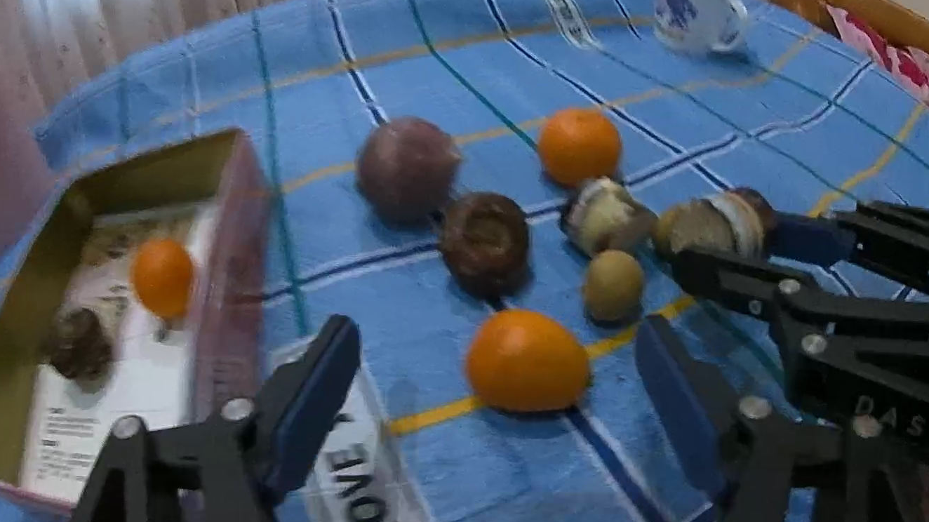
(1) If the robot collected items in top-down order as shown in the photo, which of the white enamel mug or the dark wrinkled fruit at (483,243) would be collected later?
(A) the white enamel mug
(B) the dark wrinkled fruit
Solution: B
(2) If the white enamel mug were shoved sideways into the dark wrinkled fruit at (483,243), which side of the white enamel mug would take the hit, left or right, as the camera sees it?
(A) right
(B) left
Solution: B
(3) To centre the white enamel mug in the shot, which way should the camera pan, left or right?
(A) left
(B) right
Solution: B
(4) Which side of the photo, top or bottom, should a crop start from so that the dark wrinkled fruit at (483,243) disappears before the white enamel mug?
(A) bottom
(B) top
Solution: A
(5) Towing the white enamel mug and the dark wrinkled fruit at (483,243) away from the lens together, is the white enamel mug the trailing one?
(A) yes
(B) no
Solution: B
